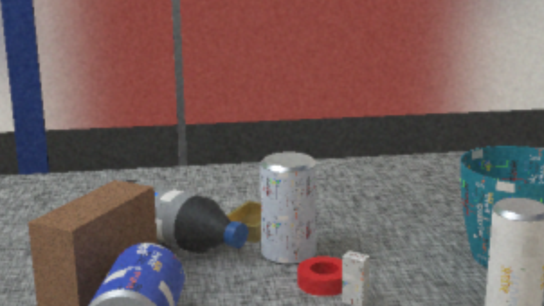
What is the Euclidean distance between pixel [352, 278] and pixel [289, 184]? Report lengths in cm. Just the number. 13.5
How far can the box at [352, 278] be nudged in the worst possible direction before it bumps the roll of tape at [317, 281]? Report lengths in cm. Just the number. 1.0
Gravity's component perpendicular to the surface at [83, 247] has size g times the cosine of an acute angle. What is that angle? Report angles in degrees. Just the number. 90
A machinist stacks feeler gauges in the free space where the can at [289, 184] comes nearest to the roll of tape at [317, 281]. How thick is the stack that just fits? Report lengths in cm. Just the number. 2.3
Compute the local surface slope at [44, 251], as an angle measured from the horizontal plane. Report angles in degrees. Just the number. 90
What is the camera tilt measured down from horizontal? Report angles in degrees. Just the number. 17
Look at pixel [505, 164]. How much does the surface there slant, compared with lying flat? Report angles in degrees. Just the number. 85
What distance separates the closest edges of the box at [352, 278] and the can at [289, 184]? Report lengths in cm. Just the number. 9.3
